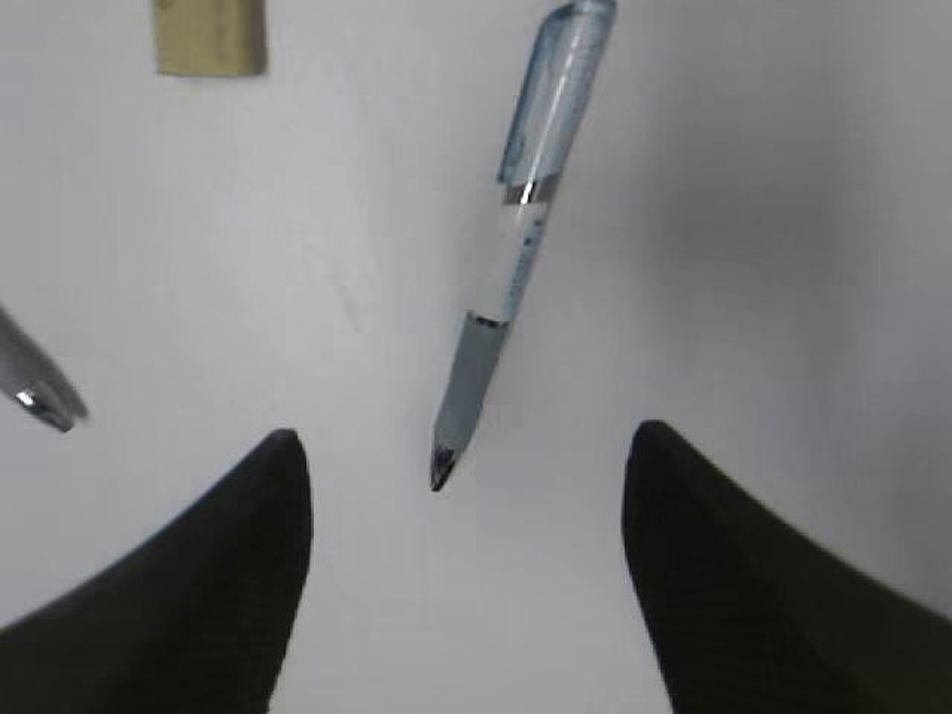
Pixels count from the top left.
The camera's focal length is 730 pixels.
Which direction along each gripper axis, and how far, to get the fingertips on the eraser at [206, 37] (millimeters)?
The gripper should go 59 mm to the left, 64 mm up and 84 mm forward.
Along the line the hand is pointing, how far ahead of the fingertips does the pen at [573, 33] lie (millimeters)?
It's 86 mm.
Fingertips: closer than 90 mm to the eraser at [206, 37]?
nope
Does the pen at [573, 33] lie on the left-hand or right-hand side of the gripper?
Looks like right.
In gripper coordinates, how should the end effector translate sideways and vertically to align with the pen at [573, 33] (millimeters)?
Aligning the claw with the pen at [573, 33] in the end effector's frame takes 26 mm to the right and 65 mm up.
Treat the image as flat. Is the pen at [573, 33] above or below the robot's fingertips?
In the image, the pen at [573, 33] is above the robot's fingertips.
